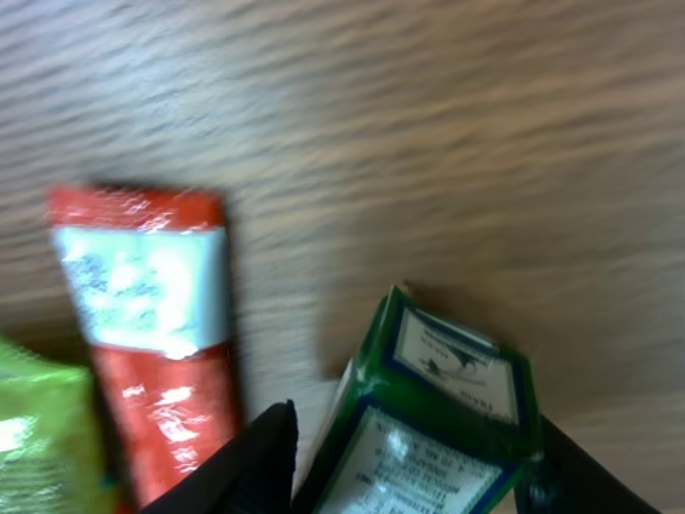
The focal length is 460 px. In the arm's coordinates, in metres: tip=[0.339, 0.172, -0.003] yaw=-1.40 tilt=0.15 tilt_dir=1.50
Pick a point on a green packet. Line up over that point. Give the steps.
Green packet: at (428, 449)
Going straight down, the gripper lands at: (402, 425)
Error right in the picture ≈ 0.007 m
Error up in the picture ≈ 0.015 m (measured in the arm's xy plane; from this camera angle, the point appears below the landing spot)
Picture right, in the arm's axes = (cos(yaw), sin(yaw)) = (cos(-1.40), sin(-1.40)) = (0.170, -0.985)
Picture up, in the arm's axes = (-sin(yaw), cos(yaw)) = (0.985, 0.170)
Move = error right × picture right + error up × picture up = 0.007 × (0.170, -0.985) + 0.015 × (0.985, 0.170) = (0.016, -0.004) m
Goal = tip + move = (0.339, 0.172) + (0.016, -0.004) = (0.355, 0.168) m
Distance to move = √(0.016² + (-0.004)²) = 0.016 m
Lined up before moving (within 0.02 m)? 0.016 < 0.02, so yes
